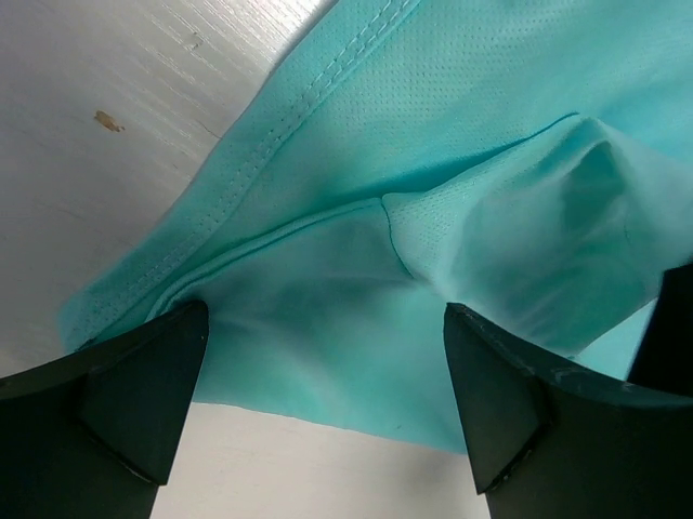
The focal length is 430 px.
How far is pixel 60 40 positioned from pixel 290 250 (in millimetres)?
80

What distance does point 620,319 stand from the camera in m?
0.21

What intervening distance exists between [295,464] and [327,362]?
0.09 metres

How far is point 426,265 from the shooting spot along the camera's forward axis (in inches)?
6.08

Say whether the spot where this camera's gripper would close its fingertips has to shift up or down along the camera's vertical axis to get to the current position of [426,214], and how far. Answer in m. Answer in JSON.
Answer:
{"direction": "up", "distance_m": 0.033}

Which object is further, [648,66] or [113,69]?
[648,66]

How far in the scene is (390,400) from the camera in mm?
217

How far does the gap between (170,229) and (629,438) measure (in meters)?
0.12

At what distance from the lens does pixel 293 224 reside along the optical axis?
0.14 m

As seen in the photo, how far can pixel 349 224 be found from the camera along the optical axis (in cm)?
14.1

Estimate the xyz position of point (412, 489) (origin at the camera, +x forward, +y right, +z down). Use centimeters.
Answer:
(32.4, 5.7, 17.3)

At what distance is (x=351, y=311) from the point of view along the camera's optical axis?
0.572ft

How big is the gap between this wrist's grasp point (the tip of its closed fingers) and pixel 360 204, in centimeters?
3.9

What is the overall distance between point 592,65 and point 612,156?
3.3 centimetres

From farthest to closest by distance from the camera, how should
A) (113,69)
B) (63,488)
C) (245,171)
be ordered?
(245,171) → (113,69) → (63,488)

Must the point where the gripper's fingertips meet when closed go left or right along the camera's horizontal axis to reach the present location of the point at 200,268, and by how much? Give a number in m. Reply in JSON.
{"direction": "left", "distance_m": 0.038}

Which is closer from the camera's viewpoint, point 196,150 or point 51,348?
point 196,150

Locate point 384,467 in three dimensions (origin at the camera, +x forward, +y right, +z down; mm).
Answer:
(283, 31, 137)

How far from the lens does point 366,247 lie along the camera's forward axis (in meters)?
0.15

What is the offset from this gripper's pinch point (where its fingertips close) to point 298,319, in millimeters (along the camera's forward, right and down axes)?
(18, -10, 5)

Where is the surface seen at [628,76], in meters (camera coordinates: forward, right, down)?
(0.148, 0.102, -0.066)

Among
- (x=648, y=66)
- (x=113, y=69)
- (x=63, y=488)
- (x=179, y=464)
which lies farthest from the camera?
(x=179, y=464)

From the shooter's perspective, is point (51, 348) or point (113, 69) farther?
point (51, 348)

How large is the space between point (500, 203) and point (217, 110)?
108 millimetres

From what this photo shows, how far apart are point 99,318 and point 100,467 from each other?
0.207 feet

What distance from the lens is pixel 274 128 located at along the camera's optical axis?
117mm

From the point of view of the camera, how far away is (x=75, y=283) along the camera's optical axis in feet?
0.42
